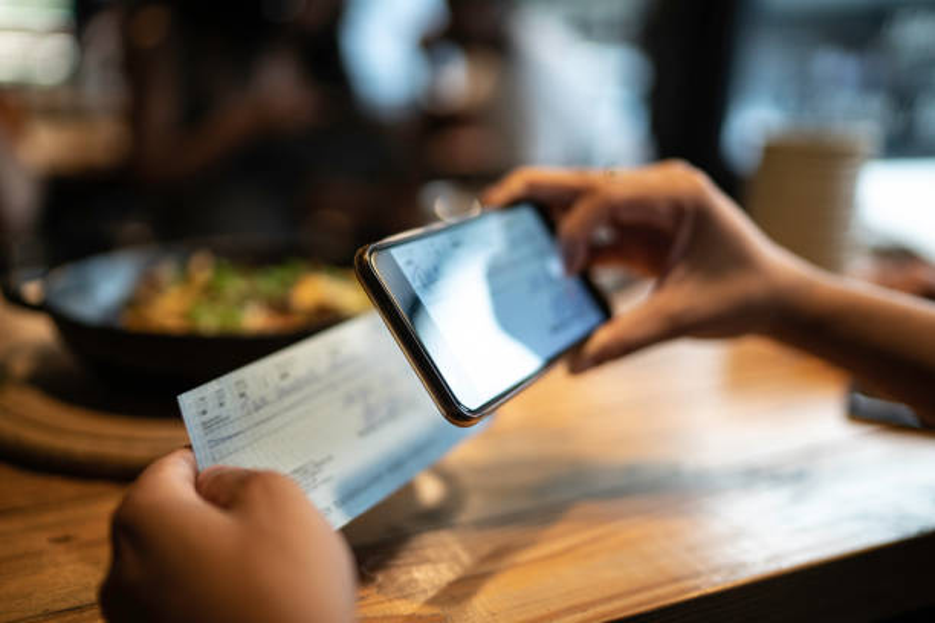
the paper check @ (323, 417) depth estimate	36.8 cm
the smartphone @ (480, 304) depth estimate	37.1 cm
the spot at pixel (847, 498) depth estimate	42.2 cm
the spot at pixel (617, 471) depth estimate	44.9 cm
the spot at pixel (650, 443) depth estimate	47.5 cm
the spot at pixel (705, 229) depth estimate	44.4 cm
